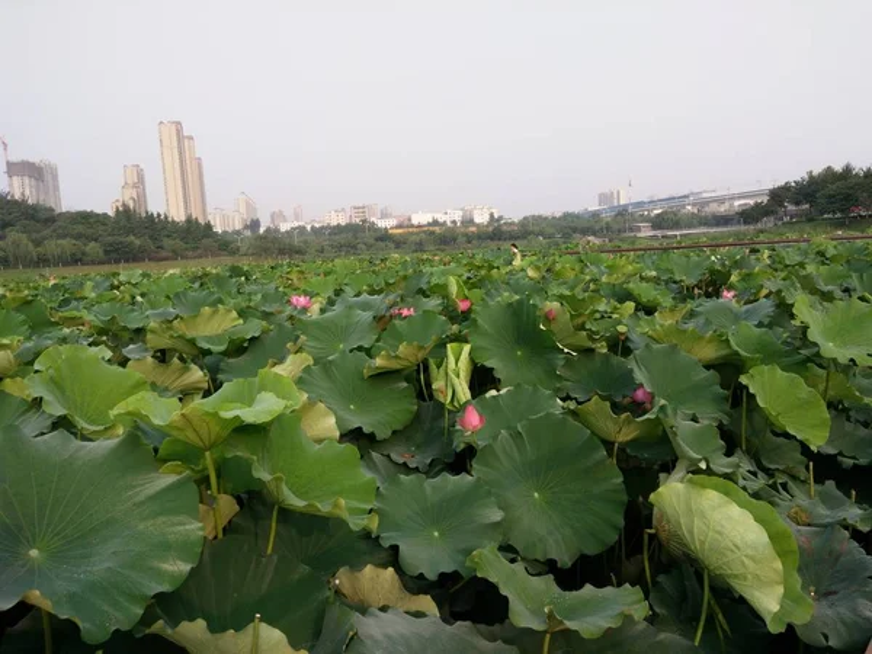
Prompt: Estimate depth: the lotus leaf stem at column 215, row 496. I need it in metres.
Response: 2.1

Prompt: From the large green lotus leaf at column 555, row 600, how far is the lotus leaf stem at column 215, row 496? I need it in metres.
Response: 0.9

Prompt: What is the distance between the camera and the large green lotus leaf at column 555, row 600? I need it in metres.
Response: 2.0

